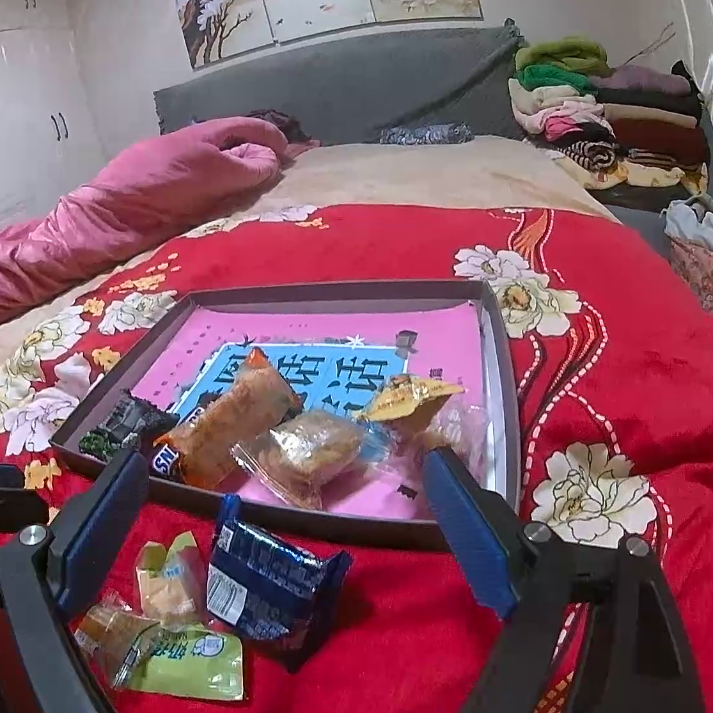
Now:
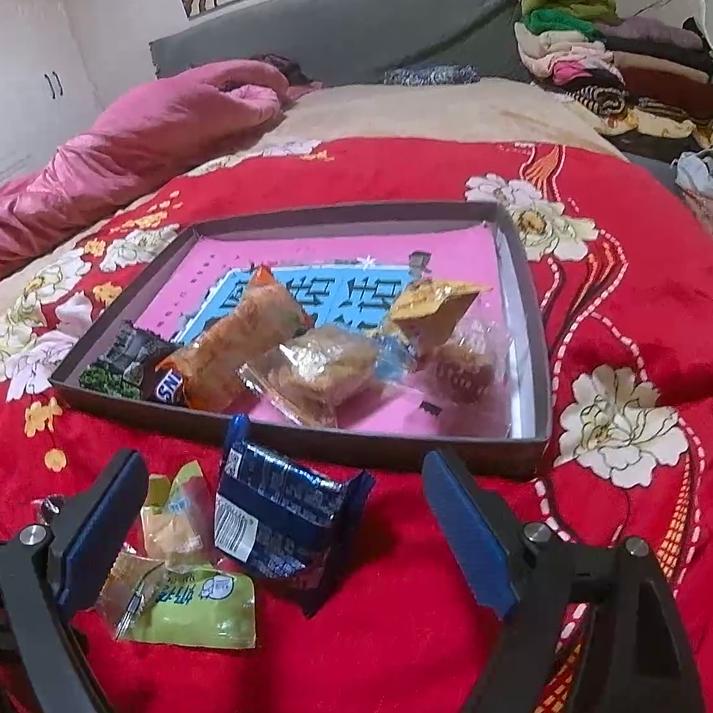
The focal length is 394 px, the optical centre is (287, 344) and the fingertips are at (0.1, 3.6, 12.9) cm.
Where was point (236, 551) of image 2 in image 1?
[226, 615]
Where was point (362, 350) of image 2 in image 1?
[347, 435]
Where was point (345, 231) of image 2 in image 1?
[336, 308]
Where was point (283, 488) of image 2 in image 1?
[270, 563]
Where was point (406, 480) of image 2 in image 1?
[383, 556]
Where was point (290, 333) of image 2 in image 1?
[280, 415]
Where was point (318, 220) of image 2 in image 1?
[311, 296]
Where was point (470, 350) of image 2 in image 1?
[447, 438]
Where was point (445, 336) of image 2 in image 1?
[424, 424]
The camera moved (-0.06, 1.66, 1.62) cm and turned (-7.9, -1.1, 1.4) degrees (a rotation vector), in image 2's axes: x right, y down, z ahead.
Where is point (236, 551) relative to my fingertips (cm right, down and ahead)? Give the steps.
Same point in image 1: (226, 615)
Lens distortion: too large to triangulate
Estimated depth ≈ 14.7 cm
Right of the camera ≈ -2.1 cm
Down from the camera ≈ 8.6 cm
Offset = (right, down, depth) − fingertips = (-2.1, 8.6, 14.7) − (0.1, 3.6, 12.9) = (-2.2, 5.0, 1.8) cm
Between the fingers? no
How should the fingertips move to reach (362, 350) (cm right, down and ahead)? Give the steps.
Same point in image 1: (347, 435)
Lens distortion: too large to triangulate
Estimated depth ≈ 19.2 cm
Right of the camera = (x − centre x) × depth / focal length = (362 − 287) × 19.2 / 394 = 3.7 cm
Down from the camera = (y − centre y) × depth / focal length = (350 − 344) × 19.2 / 394 = 0.3 cm
Offset = (right, down, depth) − fingertips = (3.7, 0.3, 19.2) − (0.1, 3.6, 12.9) = (3.6, -3.3, 6.3) cm
Between the fingers? no
